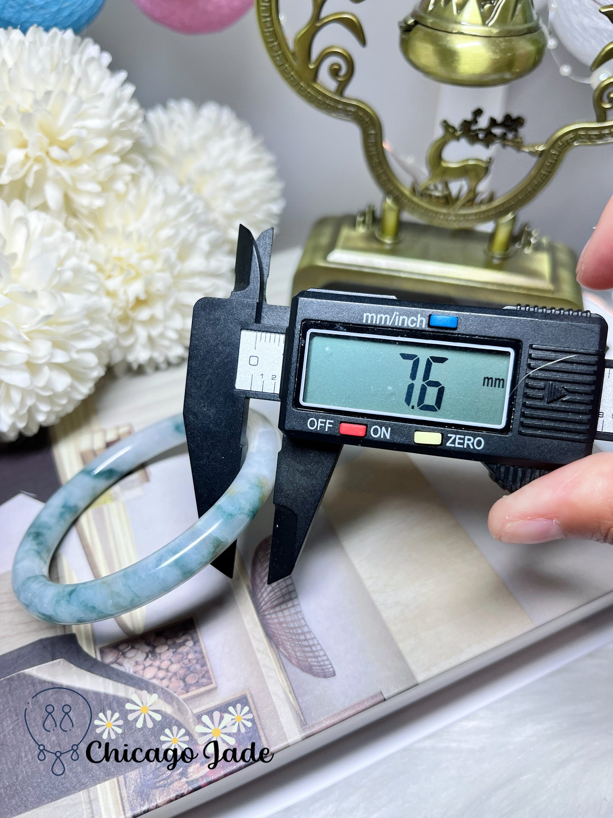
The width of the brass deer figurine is 0.9 inches.
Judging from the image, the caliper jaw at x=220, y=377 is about 2.9 inches long.
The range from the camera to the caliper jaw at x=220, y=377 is 8.3 inches.
